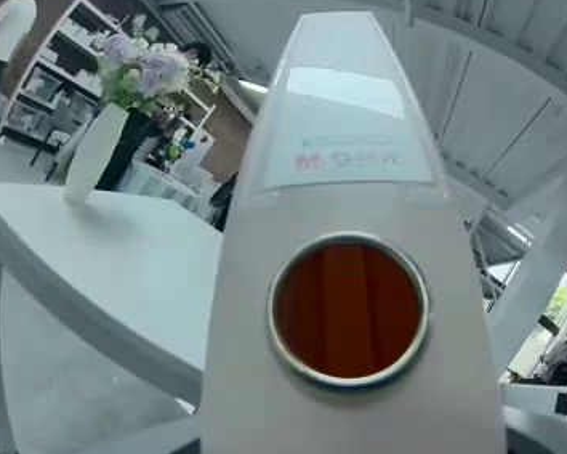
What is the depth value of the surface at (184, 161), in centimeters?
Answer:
490.9 centimeters
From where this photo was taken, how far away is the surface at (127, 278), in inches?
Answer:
14.7 inches
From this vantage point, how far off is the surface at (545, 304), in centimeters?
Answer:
93.9 centimeters
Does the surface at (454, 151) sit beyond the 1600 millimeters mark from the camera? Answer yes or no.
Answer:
yes
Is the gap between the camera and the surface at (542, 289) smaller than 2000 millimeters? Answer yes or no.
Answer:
yes
